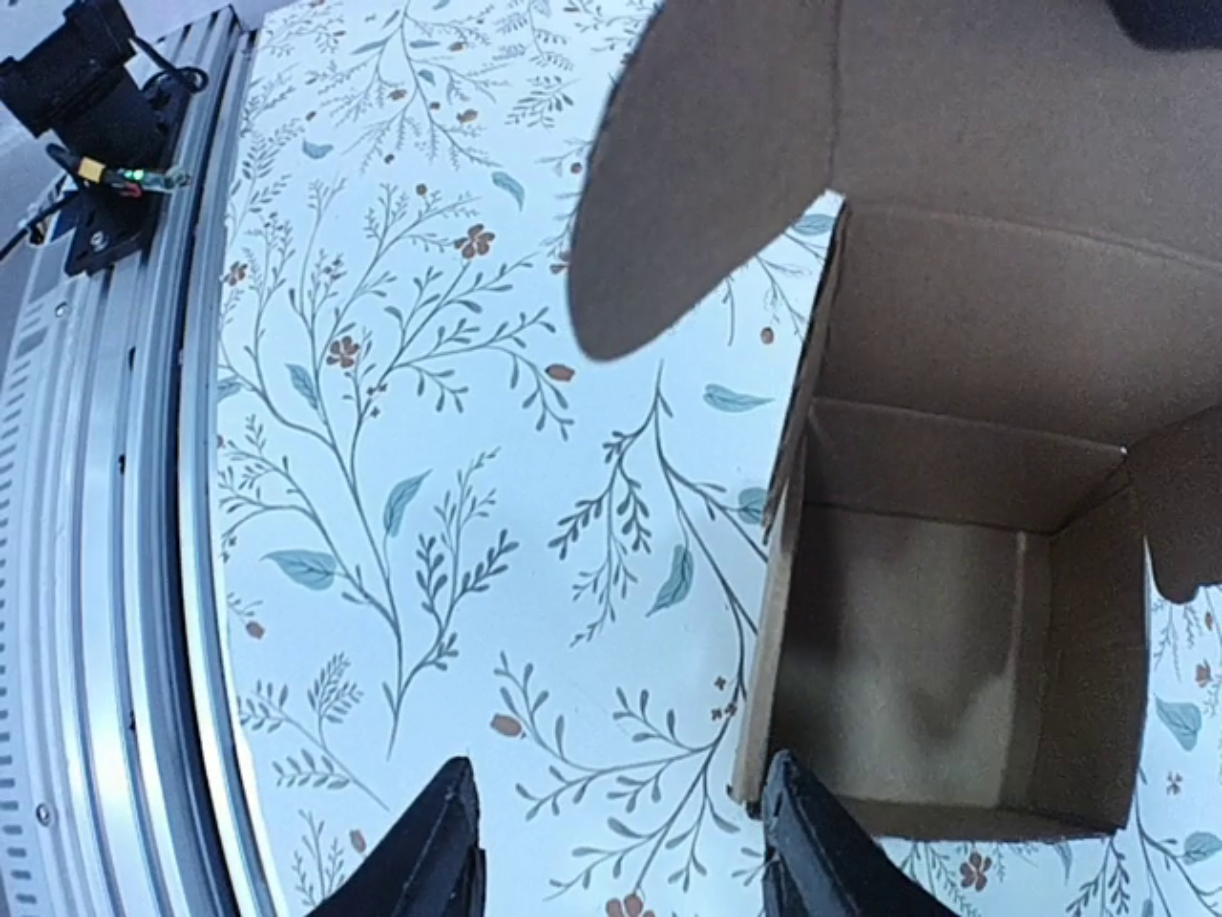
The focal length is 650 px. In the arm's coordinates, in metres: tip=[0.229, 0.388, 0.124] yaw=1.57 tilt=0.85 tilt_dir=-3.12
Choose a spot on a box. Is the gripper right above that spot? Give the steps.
Box: pixel (1003, 425)
Going straight down, the gripper lands at: (632, 759)
Error right in the picture ~ 0.105 m
Error up in the picture ~ 0.079 m
Picture right, in the arm's axes = (cos(yaw), sin(yaw)) = (cos(1.57), sin(1.57)) = (0.001, 1.000)
Picture up, in the arm's axes = (-sin(yaw), cos(yaw)) = (-1.000, 0.001)
Move = error right * picture right + error up * picture up = 0.105 * (0.001, 1.000) + 0.079 * (-1.000, 0.001) = (-0.079, 0.105) m
Target = tip + move = (0.229, 0.388) + (-0.079, 0.105) = (0.150, 0.493) m
Length of the move = sqrt((-0.079)**2 + 0.105**2) = 0.131 m
Lined up (within 0.02 m)? 0.131 >= 0.02, so no
